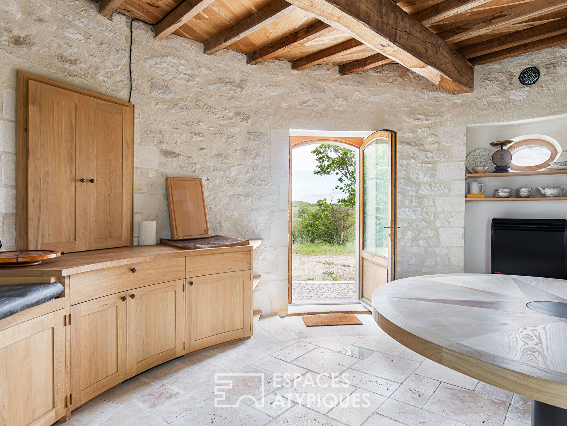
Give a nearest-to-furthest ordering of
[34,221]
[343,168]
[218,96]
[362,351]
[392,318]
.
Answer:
[392,318], [34,221], [362,351], [218,96], [343,168]

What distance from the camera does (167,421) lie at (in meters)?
1.90

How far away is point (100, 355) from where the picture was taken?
2.09 meters

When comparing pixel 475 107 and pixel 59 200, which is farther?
pixel 475 107

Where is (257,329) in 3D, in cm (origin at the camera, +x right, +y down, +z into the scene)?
(-24, 112, 327)

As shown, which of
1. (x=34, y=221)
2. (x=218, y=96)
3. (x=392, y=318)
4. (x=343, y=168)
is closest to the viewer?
(x=392, y=318)

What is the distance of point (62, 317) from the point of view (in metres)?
1.84

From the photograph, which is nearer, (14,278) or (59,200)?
(14,278)

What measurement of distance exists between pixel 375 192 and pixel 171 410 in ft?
9.55

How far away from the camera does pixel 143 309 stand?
2.36 metres

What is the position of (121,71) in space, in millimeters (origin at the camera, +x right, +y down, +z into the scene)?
(-1328, -1153, 2823)

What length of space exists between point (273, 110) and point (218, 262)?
1745 mm

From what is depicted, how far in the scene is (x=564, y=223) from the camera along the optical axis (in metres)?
3.09

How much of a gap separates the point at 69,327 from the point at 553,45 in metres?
4.41

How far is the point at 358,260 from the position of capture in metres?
4.29

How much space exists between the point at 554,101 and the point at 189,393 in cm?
395

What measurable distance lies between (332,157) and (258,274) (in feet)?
10.4

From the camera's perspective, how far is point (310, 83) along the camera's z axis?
3.73m

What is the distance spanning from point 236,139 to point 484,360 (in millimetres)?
2962

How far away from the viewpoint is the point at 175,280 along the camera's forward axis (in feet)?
8.37

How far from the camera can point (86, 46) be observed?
8.54ft

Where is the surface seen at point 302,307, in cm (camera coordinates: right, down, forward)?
(22, 112, 403)
